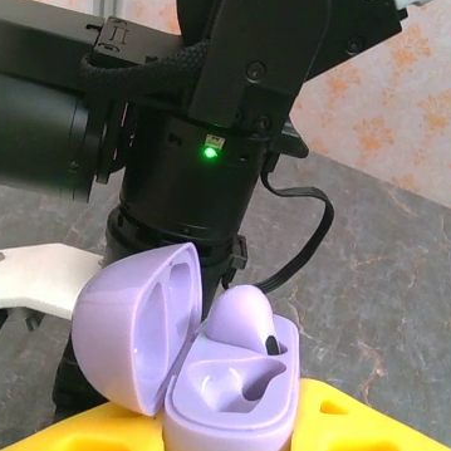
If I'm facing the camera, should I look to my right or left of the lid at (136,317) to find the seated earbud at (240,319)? Left
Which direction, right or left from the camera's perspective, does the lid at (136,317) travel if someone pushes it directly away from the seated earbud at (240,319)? Left
